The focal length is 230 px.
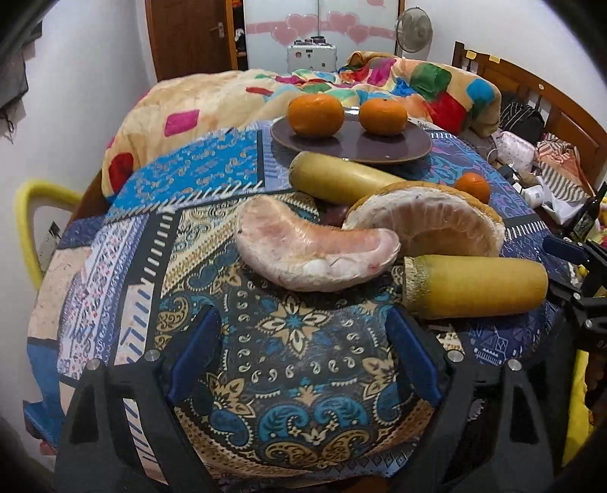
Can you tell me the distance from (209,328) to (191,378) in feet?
0.099

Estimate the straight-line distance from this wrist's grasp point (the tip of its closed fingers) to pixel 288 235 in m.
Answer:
0.041

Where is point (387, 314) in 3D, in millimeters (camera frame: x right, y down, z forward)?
(46, 38, 119)

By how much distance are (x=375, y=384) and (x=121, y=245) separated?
223 mm

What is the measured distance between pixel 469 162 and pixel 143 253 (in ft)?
1.264

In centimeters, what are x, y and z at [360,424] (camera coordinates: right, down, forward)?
(2.6, 8.2, 8.1)

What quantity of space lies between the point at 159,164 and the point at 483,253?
1.181 feet

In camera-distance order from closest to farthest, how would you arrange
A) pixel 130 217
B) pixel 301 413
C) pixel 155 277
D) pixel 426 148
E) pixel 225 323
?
pixel 301 413, pixel 225 323, pixel 155 277, pixel 130 217, pixel 426 148

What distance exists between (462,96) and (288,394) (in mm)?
765

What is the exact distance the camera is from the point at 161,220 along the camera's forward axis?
0.185 meters

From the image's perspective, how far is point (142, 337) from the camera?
0.112 metres

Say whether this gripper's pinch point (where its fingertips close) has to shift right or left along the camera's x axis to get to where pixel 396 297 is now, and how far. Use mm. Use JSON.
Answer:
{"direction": "right", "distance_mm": 54}

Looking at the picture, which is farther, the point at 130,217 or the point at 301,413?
the point at 130,217

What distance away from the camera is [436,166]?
230 mm

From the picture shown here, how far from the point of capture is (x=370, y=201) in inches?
5.29

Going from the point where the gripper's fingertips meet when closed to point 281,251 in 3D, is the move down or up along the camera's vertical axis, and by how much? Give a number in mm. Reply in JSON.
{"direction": "up", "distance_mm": 31}

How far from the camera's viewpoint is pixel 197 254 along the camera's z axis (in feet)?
0.512

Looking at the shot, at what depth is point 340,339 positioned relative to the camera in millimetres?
112

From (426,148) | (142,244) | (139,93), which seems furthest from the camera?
(139,93)

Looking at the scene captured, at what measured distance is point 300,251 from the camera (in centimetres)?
12.6

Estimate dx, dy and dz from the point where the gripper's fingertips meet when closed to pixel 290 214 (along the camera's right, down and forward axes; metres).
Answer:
(-0.008, -0.054, 0.015)

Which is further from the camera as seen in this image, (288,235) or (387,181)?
(387,181)

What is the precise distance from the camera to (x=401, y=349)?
0.088 meters

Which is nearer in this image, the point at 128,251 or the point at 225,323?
the point at 225,323

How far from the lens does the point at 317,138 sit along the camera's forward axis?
0.837 ft

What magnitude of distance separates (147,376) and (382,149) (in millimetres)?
279

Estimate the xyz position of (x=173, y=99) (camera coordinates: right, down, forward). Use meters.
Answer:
(-0.369, -0.410, 0.486)
